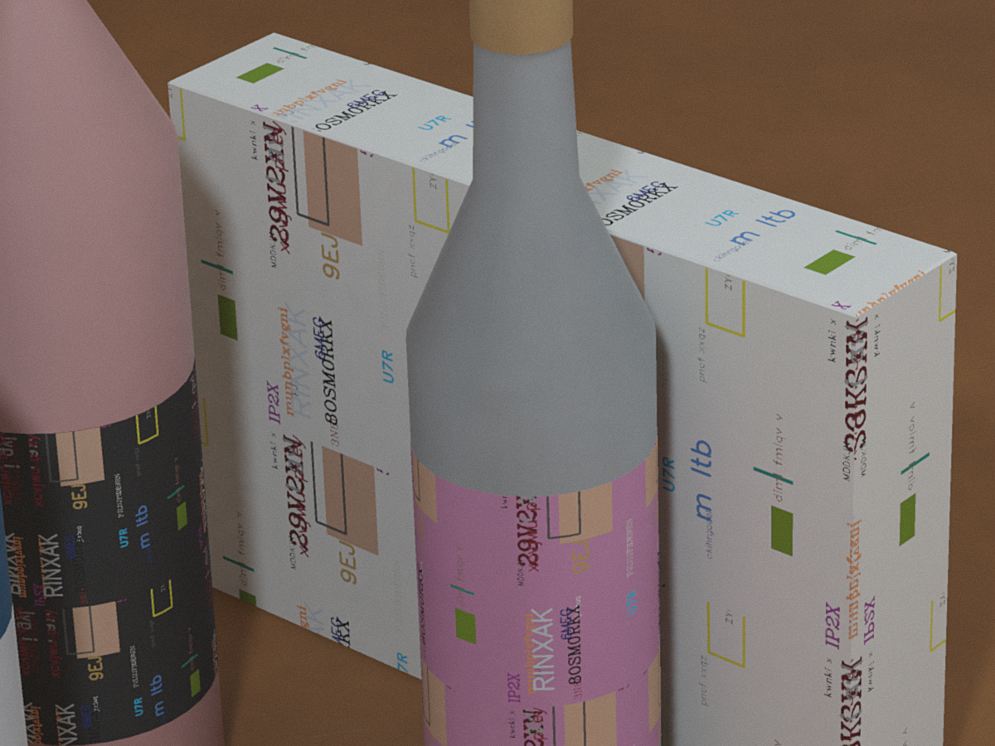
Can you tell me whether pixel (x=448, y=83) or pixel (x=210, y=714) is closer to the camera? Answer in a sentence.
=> Pretty sure it's pixel (x=210, y=714).
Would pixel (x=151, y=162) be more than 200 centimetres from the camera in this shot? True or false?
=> False
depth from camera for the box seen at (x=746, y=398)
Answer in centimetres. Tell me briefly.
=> Somewhere near 119 centimetres.
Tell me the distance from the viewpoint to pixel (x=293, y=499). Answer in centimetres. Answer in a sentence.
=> Pixel (x=293, y=499) sits about 136 centimetres away.
